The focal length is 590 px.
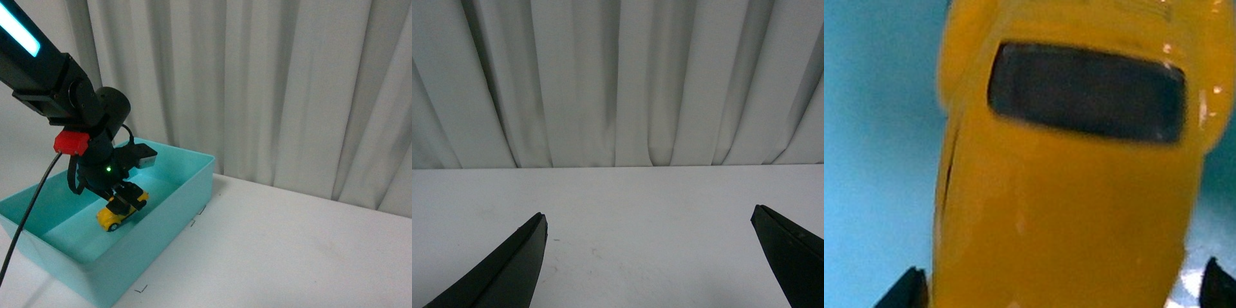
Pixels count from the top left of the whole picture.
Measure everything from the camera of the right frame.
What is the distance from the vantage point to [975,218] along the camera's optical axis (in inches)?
3.32

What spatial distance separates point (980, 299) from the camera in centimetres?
8.6

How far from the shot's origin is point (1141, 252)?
0.08m

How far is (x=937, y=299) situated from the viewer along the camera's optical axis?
9.0cm

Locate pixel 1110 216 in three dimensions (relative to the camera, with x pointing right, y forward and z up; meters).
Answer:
(0.011, 0.082, -0.009)

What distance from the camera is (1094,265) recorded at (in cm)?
8.3

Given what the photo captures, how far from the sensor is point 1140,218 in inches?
3.24

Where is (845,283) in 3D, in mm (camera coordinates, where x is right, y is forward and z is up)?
(-48, 150, -33)

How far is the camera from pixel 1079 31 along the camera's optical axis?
0.08 metres

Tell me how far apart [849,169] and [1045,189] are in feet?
0.25

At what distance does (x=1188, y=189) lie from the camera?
0.276 feet

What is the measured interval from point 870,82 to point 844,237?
0.04m

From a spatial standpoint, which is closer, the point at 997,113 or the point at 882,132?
the point at 997,113

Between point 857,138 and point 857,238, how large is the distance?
0.085ft

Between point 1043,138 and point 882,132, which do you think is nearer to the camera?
point 1043,138
